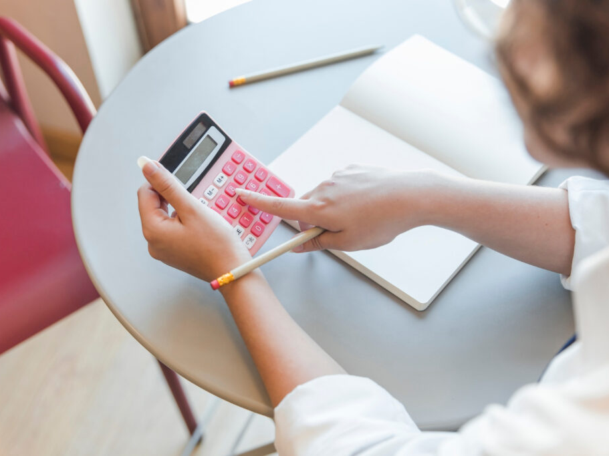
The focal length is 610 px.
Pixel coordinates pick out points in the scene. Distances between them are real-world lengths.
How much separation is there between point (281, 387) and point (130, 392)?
0.77m

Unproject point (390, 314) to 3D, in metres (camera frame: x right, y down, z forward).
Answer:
(0.09, 0.09, 0.63)

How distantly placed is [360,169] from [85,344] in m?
0.88

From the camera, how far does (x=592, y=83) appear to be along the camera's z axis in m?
0.34

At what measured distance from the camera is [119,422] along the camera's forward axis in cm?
119

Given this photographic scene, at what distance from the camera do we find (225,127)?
770mm

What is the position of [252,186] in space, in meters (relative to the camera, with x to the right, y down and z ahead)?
(-0.06, -0.05, 0.68)

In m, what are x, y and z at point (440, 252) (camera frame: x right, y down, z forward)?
(0.15, 0.03, 0.66)

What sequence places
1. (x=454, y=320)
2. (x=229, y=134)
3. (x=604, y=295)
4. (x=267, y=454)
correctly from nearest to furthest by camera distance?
(x=604, y=295), (x=454, y=320), (x=229, y=134), (x=267, y=454)

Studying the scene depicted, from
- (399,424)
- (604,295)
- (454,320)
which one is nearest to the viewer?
(604,295)

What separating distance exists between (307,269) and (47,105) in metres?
1.08

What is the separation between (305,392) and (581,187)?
366 millimetres

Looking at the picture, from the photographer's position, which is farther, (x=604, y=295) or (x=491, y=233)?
(x=491, y=233)

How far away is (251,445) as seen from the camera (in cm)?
118

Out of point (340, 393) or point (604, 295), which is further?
point (340, 393)

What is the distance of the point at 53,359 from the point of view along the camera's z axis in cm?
127

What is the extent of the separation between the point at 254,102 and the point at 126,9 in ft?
2.42

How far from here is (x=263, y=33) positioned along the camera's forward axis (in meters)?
0.87

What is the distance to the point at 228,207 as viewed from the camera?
2.17 ft

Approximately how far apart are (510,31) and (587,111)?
7 cm

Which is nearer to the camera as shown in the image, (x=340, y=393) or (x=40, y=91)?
(x=340, y=393)

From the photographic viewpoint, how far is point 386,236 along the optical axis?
634 millimetres

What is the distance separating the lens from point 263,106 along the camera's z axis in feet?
2.60
